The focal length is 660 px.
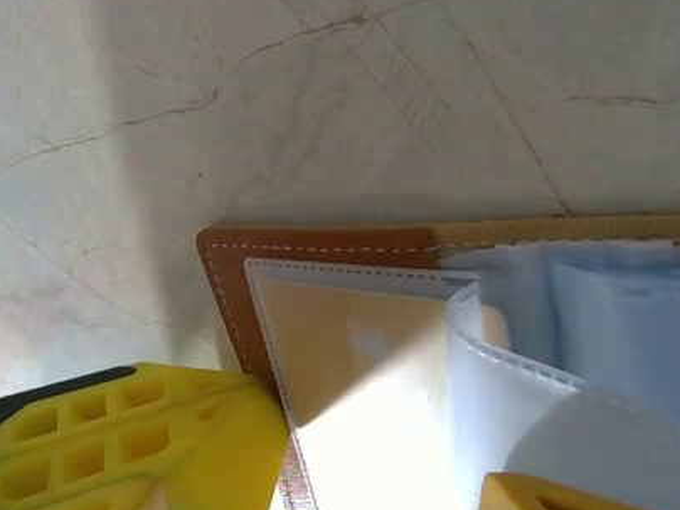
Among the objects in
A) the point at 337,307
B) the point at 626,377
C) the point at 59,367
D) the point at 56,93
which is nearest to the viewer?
the point at 626,377

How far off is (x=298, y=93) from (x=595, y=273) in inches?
2.28

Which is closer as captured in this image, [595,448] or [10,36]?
[595,448]

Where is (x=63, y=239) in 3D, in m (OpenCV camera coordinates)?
(-0.077, -0.004, 0.180)

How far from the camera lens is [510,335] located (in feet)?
0.355

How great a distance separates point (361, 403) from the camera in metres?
0.133

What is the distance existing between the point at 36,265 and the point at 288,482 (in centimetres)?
10.0

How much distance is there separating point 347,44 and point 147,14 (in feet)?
0.151

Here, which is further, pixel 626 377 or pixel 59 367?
pixel 59 367

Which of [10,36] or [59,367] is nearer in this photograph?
[10,36]

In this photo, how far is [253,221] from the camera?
137mm

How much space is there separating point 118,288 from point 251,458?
0.214 ft

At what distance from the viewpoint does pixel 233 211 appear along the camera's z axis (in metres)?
0.139

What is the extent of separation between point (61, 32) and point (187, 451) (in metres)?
0.095

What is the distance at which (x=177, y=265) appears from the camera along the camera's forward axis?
15.7cm

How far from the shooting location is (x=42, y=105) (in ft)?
0.522

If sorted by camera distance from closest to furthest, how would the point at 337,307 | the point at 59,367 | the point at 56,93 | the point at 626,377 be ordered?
the point at 626,377 < the point at 337,307 < the point at 56,93 < the point at 59,367

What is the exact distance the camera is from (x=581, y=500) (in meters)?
0.081

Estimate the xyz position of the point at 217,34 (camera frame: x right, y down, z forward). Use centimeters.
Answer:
(-2.3, -4.1, 12.1)

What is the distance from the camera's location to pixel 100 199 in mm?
163

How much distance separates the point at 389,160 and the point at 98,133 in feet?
0.251

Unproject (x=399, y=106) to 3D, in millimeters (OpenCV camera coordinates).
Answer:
(10, -24, 108)

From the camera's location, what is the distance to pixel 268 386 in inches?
5.88
